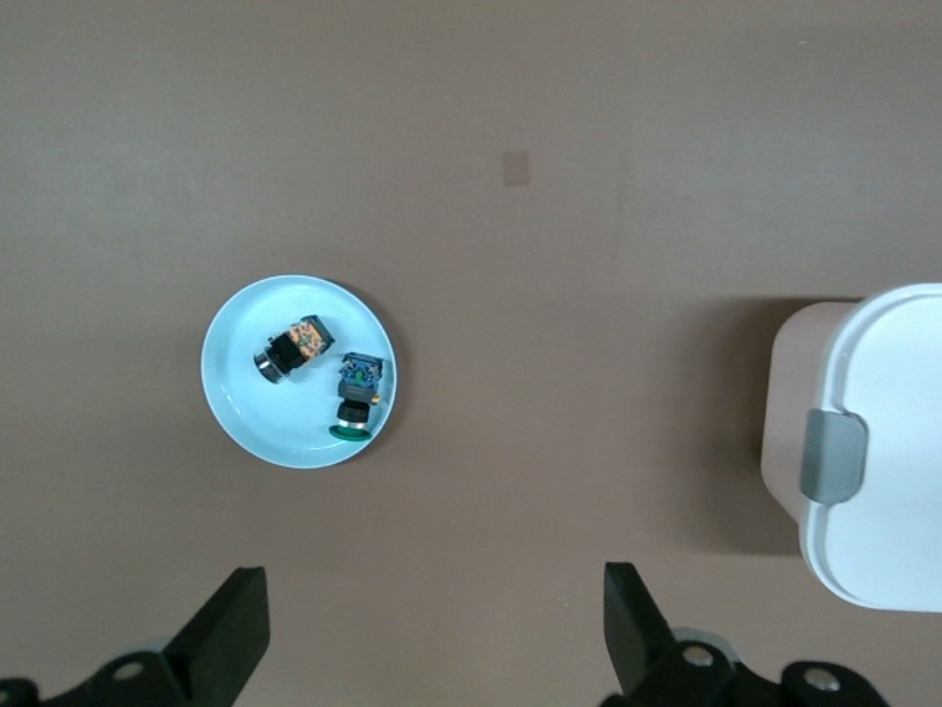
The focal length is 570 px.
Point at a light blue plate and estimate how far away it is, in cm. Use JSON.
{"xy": [280, 420], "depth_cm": 55.5}
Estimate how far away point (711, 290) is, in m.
0.52
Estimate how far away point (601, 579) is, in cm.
57.7
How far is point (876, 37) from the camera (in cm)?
47.9
